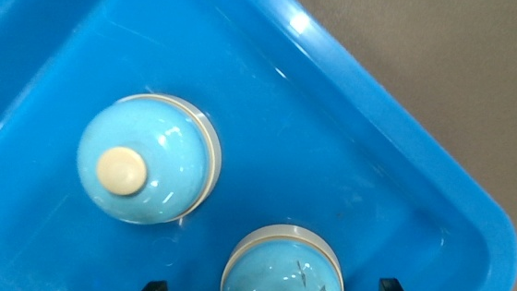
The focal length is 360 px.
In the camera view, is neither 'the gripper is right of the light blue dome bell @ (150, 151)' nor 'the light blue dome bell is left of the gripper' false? yes
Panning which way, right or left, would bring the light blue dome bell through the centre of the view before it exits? left
